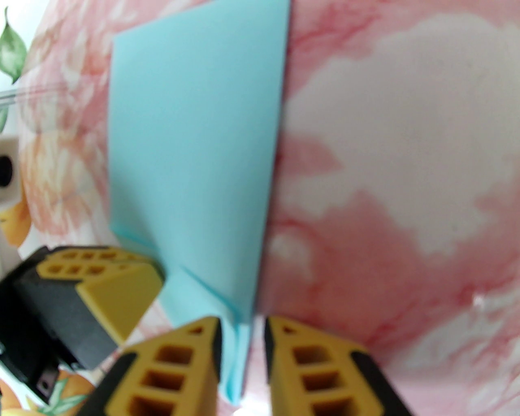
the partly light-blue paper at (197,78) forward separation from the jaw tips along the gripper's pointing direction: 3 centimetres
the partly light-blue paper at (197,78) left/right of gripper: Left
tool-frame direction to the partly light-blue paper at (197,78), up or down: Up
